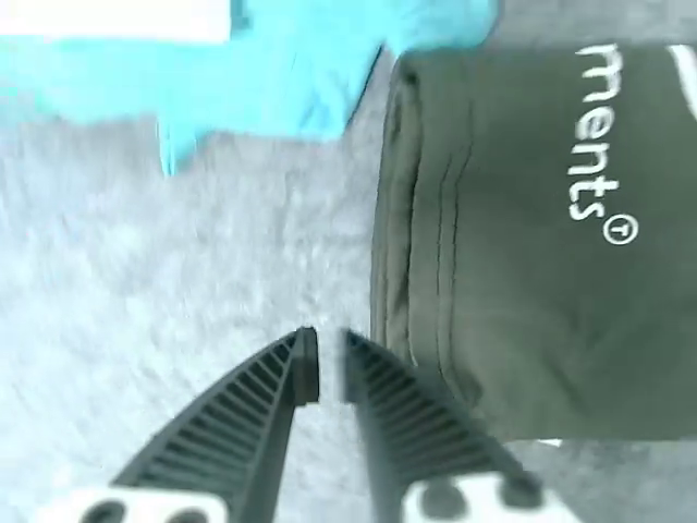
* **the teal shirt at (306, 65) depth (from camera) (mm):** 180
* **the bare bench at (132, 274) camera depth (mm):** 210
* **est. distance the spot at pixel (156, 61) to the folded dark green shirt at (523, 218) (mm):** 150
* **the folded dark green shirt at (523, 218) z-depth (mm):** 197
* **the spot at pixel (459, 296) depth from viewpoint (mm):** 203
* **the spot at pixel (535, 385) observed depth (mm):** 208
* **the spot at pixel (156, 61) depth from viewpoint (mm):** 175
